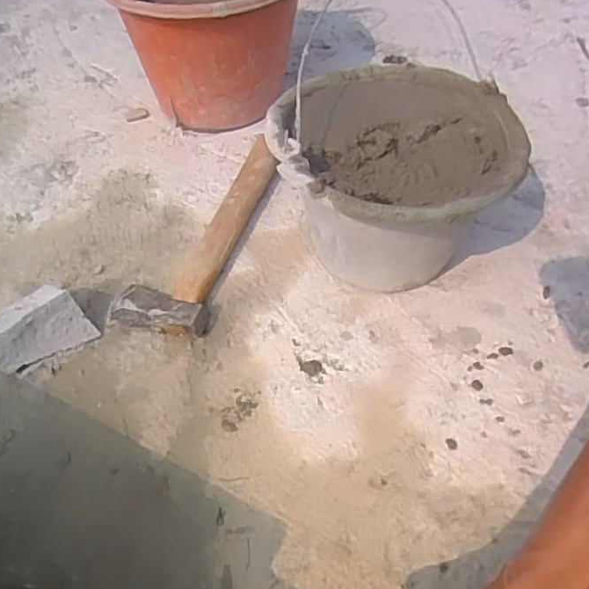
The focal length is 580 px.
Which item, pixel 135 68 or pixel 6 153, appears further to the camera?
pixel 135 68

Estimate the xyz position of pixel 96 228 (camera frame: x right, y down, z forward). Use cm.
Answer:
(-26.3, -8.8, 74.1)

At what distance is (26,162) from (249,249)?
0.400m

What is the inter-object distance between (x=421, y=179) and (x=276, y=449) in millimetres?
295

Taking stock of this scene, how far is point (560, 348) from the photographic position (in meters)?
0.608

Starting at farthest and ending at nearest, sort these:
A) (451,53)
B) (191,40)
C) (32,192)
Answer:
(451,53) → (32,192) → (191,40)

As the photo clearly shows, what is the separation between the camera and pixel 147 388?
0.588 m

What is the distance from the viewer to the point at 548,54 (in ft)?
3.109

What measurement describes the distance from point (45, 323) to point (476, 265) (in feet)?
1.583

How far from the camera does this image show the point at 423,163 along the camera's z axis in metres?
0.589

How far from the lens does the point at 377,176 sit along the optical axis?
0.587 metres

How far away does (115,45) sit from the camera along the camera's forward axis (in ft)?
3.360

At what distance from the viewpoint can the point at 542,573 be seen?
1.135ft

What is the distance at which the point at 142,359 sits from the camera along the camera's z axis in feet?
2.008

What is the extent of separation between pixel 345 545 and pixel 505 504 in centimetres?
14.2

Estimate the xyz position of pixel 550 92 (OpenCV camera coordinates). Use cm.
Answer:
(37.5, -29.9, 88.0)

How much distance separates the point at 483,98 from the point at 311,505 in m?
0.435

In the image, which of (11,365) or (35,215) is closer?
(11,365)

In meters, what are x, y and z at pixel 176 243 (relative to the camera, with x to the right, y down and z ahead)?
(-0.152, -0.066, 0.720)

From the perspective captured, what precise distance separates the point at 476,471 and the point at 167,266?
0.401 m

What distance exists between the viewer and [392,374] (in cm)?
59.1

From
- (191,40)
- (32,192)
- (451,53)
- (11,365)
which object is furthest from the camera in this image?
(451,53)

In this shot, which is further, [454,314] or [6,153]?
[6,153]
